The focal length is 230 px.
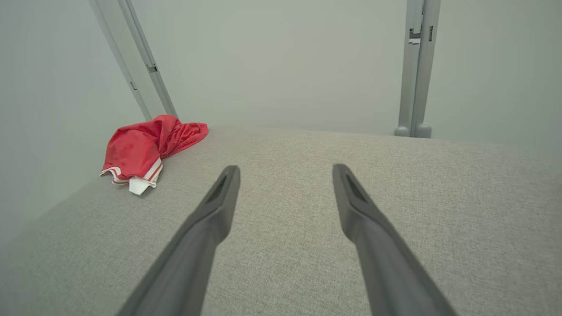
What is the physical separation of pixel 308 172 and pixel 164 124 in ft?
1.021

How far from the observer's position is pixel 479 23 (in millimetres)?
500

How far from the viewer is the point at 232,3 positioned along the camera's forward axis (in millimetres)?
693

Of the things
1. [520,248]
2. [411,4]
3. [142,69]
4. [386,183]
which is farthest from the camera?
[142,69]

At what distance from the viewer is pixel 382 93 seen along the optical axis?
0.657 meters

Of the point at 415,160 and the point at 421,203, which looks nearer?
the point at 421,203

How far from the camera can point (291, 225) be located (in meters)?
0.264

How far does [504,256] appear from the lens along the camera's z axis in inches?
7.72

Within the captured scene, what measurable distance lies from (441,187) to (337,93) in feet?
1.620

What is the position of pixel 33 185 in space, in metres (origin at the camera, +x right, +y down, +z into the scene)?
(-0.760, 0.084, 0.677)

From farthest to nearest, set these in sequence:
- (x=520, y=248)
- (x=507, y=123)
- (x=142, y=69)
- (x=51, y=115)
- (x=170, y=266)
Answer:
(x=142, y=69) > (x=51, y=115) > (x=507, y=123) > (x=520, y=248) > (x=170, y=266)

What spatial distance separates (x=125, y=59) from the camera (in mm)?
881

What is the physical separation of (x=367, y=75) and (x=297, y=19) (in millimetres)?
252

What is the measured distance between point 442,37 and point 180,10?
80.1 cm

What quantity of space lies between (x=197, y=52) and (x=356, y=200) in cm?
92.3

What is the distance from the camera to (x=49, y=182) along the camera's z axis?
712 millimetres

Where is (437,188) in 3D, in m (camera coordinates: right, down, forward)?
(0.184, 0.036, 0.275)

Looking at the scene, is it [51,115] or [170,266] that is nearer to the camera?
[170,266]

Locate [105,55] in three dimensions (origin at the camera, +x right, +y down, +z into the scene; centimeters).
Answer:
(-63.7, -37.2, 81.1)

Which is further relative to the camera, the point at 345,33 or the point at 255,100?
the point at 255,100

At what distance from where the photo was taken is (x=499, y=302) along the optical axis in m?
0.169

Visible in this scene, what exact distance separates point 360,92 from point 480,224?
52.3 centimetres

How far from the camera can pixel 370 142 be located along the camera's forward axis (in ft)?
1.312
